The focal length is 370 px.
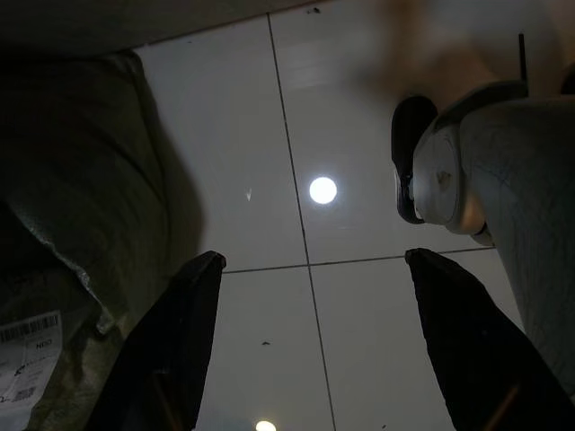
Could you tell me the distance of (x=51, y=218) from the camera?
0.365 meters

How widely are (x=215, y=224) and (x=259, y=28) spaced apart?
0.339 m

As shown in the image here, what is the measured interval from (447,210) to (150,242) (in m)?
0.424

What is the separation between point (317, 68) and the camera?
0.580m

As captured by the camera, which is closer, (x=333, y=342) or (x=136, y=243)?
(x=136, y=243)

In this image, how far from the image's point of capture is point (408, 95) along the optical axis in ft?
1.845

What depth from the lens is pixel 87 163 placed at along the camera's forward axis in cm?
43.3

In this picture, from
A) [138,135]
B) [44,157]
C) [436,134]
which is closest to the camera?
[436,134]

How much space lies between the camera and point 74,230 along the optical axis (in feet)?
1.245

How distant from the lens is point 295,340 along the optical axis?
0.739 metres

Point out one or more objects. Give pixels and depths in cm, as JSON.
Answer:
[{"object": "tiled floor", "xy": [296, 135], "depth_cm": 61.4}]

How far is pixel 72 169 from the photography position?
0.410m

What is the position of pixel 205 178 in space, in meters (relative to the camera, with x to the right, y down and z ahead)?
(-0.152, -0.060, 0.645)

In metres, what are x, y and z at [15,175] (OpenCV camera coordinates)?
(-0.271, -0.035, 0.355)

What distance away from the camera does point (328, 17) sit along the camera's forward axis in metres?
0.553

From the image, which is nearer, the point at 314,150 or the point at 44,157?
the point at 44,157

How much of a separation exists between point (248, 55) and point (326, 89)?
137mm

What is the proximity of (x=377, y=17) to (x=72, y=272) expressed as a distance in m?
0.523
